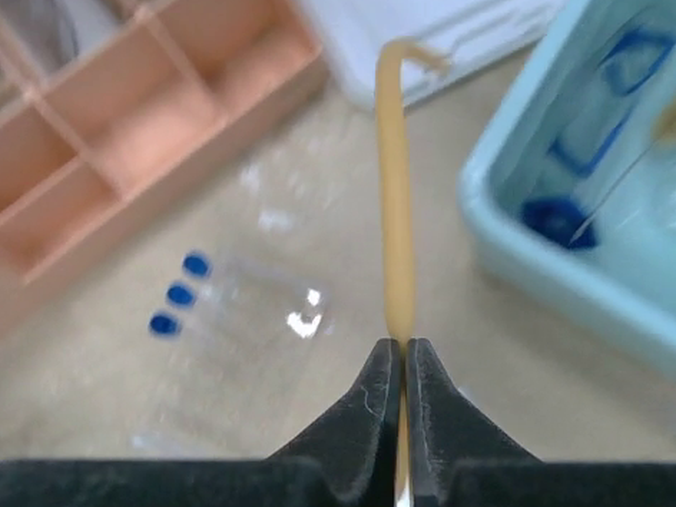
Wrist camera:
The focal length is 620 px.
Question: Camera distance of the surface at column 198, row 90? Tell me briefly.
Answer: That's 44.0 cm.

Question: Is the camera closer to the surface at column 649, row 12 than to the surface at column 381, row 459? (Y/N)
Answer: N

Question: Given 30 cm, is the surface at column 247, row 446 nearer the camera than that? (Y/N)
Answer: N

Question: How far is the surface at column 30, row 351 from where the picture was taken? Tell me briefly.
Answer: The surface at column 30, row 351 sits about 43.7 cm away.

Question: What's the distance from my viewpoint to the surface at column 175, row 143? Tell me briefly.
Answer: Looks like 43.8 cm.

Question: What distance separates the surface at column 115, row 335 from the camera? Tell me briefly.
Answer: I'd estimate 43.5 cm.

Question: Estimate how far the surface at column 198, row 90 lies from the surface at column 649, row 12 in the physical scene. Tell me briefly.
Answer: Looks like 33.2 cm.

